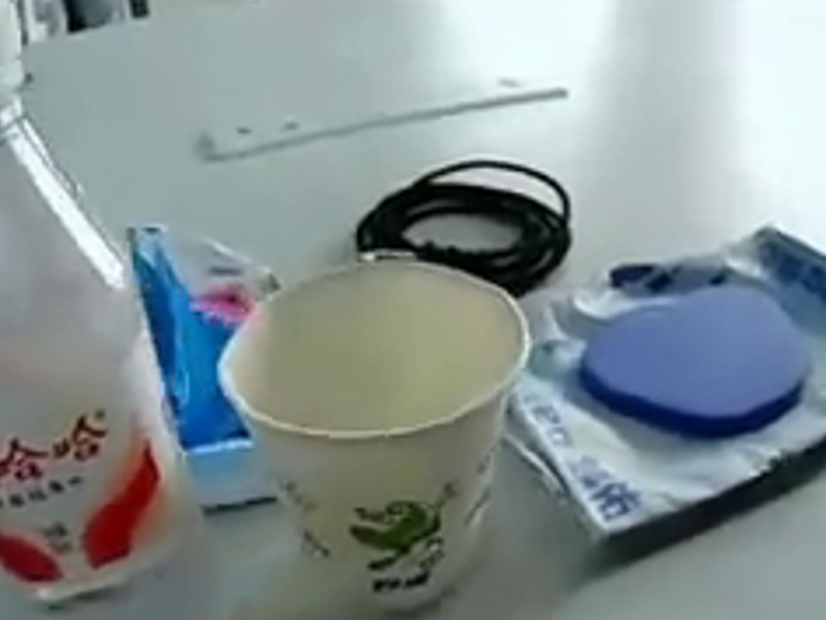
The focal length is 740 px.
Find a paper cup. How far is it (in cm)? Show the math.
Location: (372, 373)
Edge pixels: (321, 558), (397, 259)
Size in pixels = √((397 − 321)² + (558 − 259)²) = 309 px
Physical size ≈ 8.2 cm
Depth = focal length × physical size ÷ size in pixels = 740 × 8.2 ÷ 309 = 19.6 cm
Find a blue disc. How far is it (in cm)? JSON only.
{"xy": [705, 366], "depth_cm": 27.4}
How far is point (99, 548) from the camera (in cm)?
14.1
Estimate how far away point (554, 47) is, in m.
0.688
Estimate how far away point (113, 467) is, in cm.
13.3
